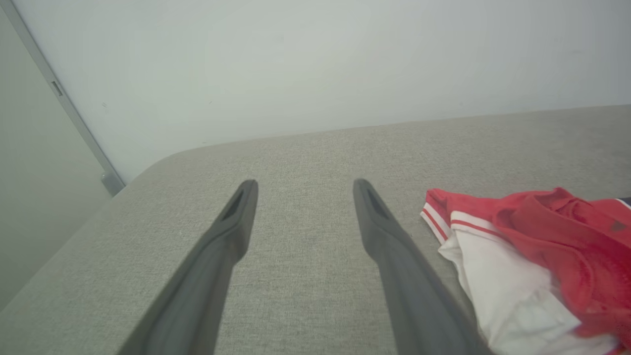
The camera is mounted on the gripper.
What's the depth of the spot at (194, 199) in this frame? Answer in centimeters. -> 32.4 cm from the camera.
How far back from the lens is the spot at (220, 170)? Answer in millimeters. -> Close to 382 mm.
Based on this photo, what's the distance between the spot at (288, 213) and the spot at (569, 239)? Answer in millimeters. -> About 228 mm.
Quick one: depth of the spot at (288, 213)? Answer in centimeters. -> 27.1 cm from the camera.
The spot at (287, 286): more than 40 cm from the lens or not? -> No.
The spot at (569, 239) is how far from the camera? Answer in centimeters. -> That's 14.5 cm.
